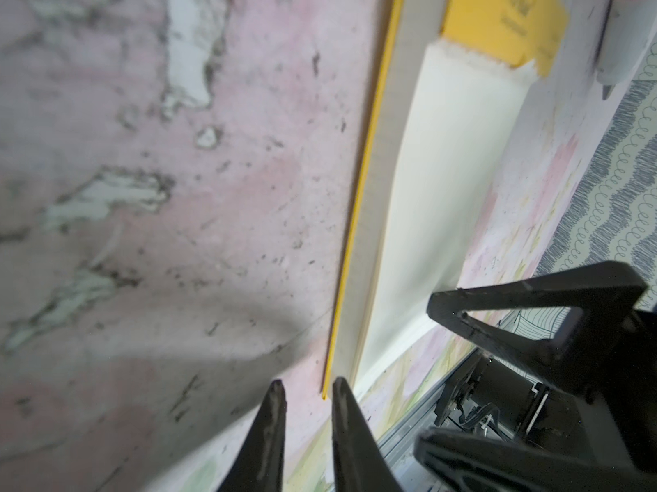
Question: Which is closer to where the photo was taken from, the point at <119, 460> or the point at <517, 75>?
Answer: The point at <119, 460>.

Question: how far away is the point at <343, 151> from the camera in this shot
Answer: About 77 millimetres.

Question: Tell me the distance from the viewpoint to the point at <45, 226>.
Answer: About 39 millimetres.

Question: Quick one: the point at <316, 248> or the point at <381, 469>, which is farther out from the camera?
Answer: The point at <316, 248>.

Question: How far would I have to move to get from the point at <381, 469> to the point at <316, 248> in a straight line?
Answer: About 53 millimetres.

